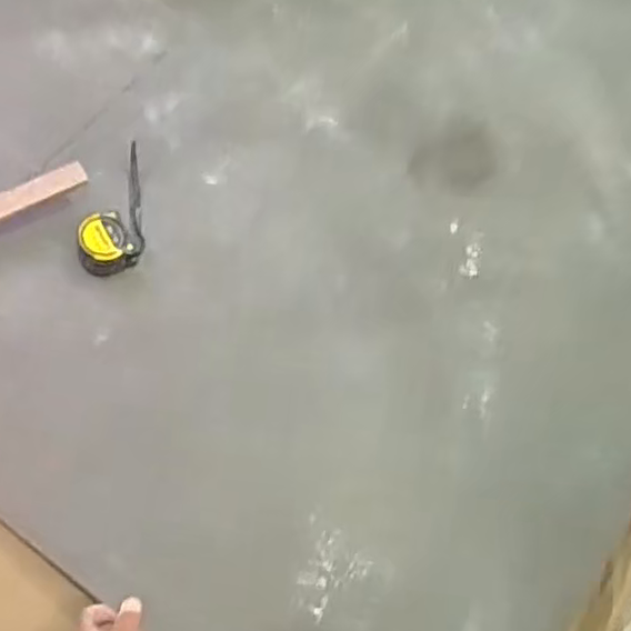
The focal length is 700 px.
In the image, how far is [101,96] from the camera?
3.262 ft

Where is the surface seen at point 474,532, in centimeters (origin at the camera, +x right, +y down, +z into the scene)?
(17.3, 24.4, 79.7)

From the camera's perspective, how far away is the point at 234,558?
2.386 feet

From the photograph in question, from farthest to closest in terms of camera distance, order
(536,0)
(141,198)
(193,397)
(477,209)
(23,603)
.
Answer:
(536,0)
(477,209)
(141,198)
(193,397)
(23,603)

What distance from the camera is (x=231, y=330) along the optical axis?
0.833 metres

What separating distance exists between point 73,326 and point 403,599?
1.566 ft

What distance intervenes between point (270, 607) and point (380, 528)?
14.7 cm

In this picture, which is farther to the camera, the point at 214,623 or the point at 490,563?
the point at 490,563

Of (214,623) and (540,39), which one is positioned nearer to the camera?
(214,623)

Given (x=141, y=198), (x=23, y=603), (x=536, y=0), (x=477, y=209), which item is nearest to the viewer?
(x=23, y=603)

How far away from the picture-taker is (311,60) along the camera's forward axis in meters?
1.063

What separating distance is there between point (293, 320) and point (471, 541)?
1.048 feet

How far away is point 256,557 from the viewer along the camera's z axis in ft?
2.399

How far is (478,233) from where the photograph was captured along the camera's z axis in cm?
101.0

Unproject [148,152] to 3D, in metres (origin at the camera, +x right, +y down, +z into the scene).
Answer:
(-0.228, -0.214, 0.962)

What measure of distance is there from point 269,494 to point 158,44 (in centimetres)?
67.6

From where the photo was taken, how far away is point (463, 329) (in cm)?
92.8

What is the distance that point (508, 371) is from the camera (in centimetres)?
91.2

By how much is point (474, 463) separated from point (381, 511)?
5.17 inches

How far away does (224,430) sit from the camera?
2.531 ft

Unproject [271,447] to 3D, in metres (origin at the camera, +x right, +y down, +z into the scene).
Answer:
(-0.050, 0.148, 0.774)

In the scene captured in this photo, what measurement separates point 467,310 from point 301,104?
364 mm
